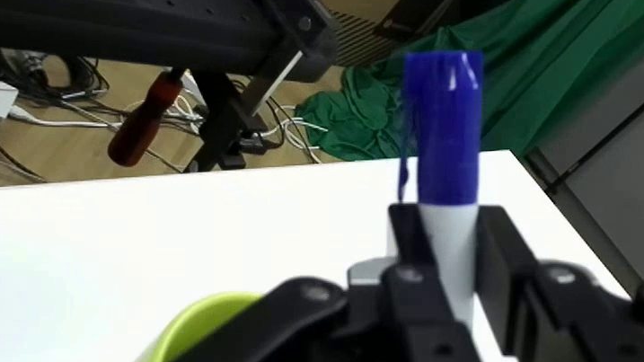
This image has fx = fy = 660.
Which is nearer in depth, the spot at pixel <596, 57> or the spot at pixel <65, 252>?
=> The spot at pixel <65, 252>
Find the depth of the spot at pixel <636, 269>.
=> 269 centimetres
Which one's nearer, the blue marker or the spot at pixel <625, 104>? It may not be in the frame, in which case answer "can't see it".
=> The blue marker
